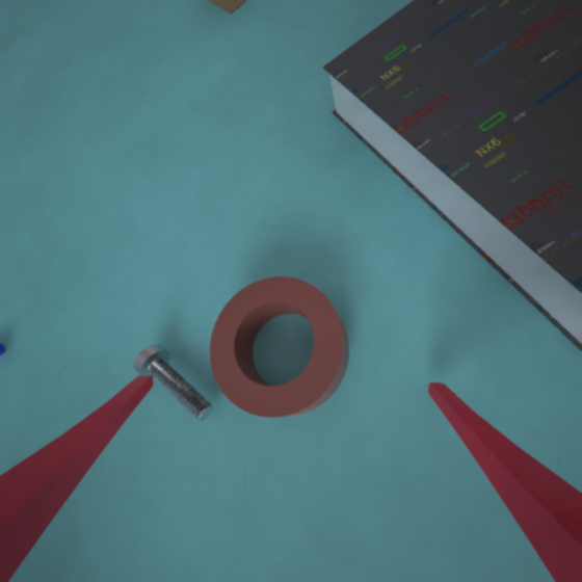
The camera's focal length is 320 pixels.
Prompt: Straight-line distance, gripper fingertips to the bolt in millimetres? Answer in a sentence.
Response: The gap from the gripper tips to the bolt is around 56 millimeters.

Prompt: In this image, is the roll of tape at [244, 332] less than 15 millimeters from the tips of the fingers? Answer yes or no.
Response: No

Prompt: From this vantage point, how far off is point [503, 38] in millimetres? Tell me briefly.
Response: The picture puts point [503, 38] at a depth of 127 millimeters.

